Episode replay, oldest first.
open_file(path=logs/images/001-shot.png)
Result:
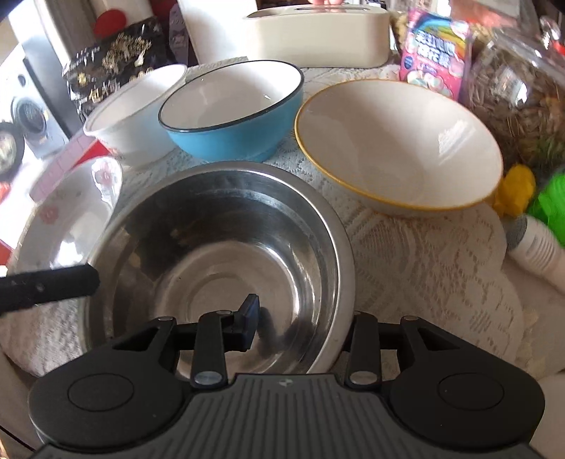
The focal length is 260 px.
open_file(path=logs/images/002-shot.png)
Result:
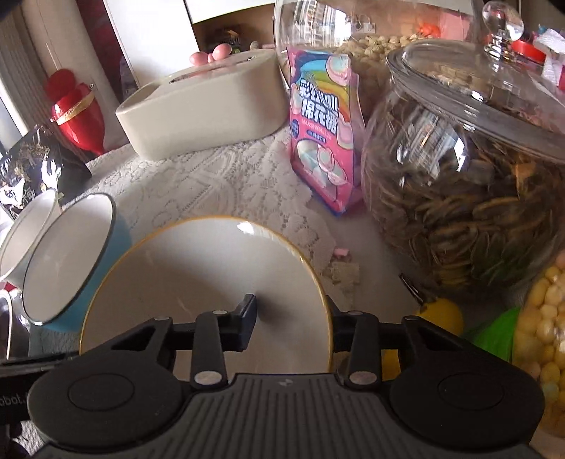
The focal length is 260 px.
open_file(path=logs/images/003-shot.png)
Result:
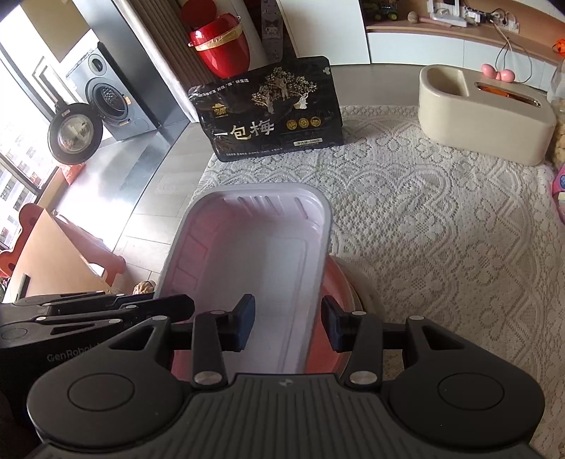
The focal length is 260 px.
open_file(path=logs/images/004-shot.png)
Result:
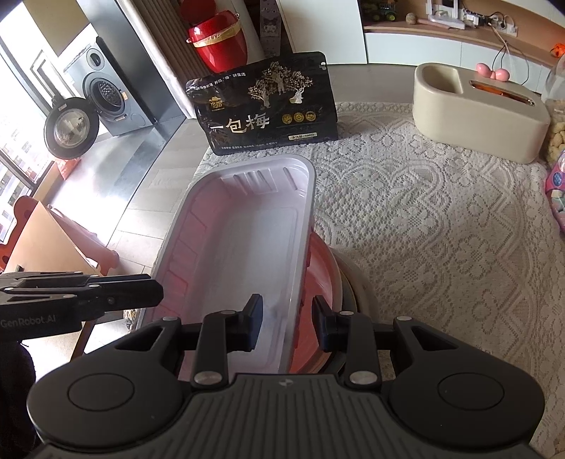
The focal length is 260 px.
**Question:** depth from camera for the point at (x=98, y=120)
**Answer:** 63.1 inches.

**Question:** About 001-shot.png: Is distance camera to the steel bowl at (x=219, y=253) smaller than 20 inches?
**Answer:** Yep.

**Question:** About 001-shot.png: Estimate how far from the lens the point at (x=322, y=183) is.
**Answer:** 8.8 inches.

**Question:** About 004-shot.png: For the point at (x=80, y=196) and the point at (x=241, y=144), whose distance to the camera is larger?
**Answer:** The point at (x=80, y=196).

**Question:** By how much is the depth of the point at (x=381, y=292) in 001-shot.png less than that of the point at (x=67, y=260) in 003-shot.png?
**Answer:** 6.8 inches.

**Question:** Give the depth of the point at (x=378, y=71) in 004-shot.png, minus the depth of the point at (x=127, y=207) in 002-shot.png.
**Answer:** 36.9 inches.

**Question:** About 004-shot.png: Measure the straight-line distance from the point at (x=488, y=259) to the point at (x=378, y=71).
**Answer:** 56.2 inches.

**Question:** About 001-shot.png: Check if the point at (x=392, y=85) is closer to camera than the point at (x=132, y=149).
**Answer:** Yep.

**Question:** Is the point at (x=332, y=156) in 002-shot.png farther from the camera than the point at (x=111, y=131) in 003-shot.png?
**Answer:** Nope.

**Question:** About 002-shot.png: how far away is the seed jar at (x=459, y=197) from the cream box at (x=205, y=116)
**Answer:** 11.6 inches.

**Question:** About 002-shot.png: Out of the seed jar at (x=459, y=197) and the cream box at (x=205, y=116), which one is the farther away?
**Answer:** The cream box.

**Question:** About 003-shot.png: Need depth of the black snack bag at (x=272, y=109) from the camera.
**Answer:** 14.8 inches.

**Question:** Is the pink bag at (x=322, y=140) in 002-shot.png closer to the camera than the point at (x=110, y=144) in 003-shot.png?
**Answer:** Yep.

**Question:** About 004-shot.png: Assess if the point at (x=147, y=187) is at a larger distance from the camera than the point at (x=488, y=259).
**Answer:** Yep.

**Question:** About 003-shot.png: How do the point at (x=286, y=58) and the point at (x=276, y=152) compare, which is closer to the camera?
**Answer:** The point at (x=276, y=152).

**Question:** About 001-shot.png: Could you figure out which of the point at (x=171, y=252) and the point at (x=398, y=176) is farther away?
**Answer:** The point at (x=398, y=176).

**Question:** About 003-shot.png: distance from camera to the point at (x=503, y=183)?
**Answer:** 11.5 inches.

